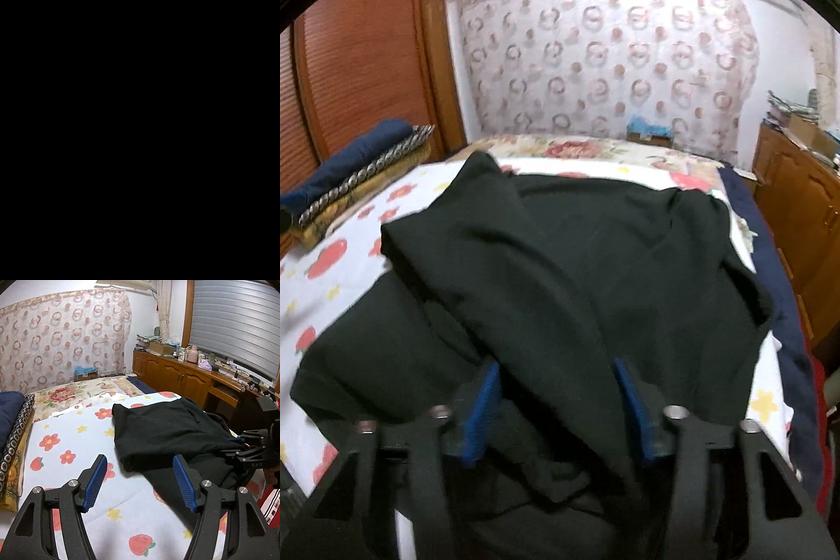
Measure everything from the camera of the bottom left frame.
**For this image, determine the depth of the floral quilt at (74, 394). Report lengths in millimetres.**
Around 1023 millimetres

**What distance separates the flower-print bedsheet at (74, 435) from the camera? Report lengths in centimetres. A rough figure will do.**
Around 28 centimetres

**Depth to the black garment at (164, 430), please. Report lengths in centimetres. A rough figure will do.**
Around 27 centimetres

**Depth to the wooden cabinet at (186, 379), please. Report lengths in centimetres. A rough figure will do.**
Around 140 centimetres

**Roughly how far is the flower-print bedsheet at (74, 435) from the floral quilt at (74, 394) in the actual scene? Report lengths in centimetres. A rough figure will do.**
Around 88 centimetres

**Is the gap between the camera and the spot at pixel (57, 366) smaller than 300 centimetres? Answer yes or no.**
Yes

